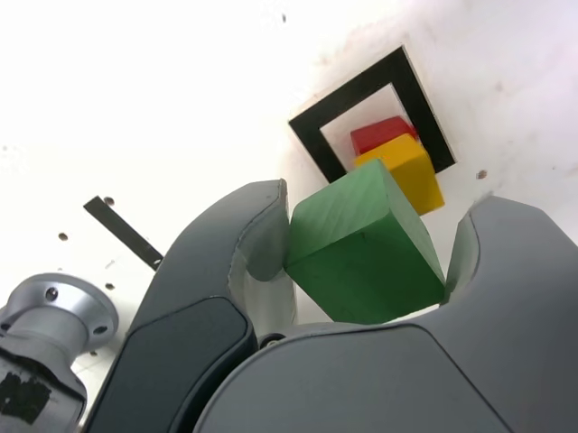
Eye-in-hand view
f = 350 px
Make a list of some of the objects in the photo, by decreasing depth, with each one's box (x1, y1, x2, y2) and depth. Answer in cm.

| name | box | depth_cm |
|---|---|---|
| red cube | [350, 116, 418, 156] | 25.5 |
| yellow cube | [355, 134, 444, 215] | 20.6 |

